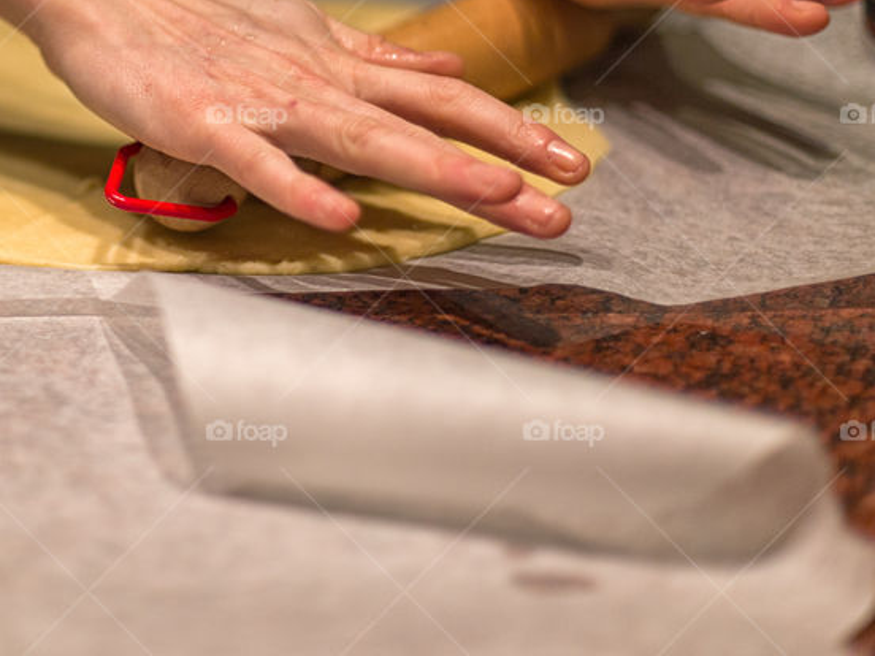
For a two-finger grasp, how wide is the wooden rolling pin @ (465,26)? Roughly is fine. Spell it out.
forty millimetres
Give an estimate of the distance between the wooden rolling pin @ (465,26) and the rolled parchment paper @ (471,433). Roughly is fine. Spell it out.
two hundred forty-eight millimetres
For the wooden rolling pin @ (465,26) and the rolled parchment paper @ (471,433), which is farther from the camera?
the wooden rolling pin
